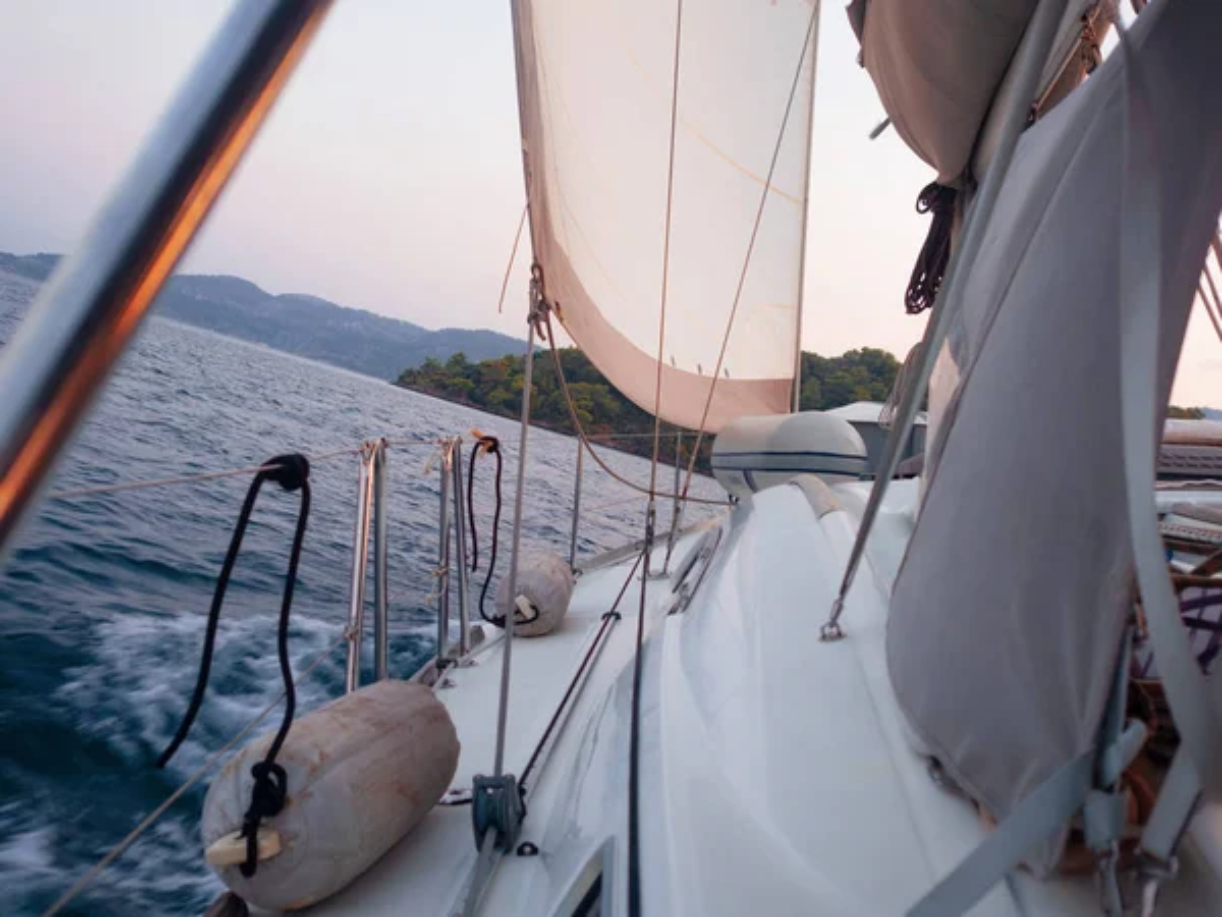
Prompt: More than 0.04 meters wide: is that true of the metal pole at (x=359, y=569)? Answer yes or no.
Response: no

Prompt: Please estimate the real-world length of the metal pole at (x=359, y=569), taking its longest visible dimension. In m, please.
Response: 0.53 meters

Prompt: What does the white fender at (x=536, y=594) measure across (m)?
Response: 0.22 meters

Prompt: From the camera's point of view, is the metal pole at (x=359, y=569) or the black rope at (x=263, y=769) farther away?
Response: the metal pole

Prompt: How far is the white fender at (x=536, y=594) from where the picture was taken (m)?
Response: 3.04 meters

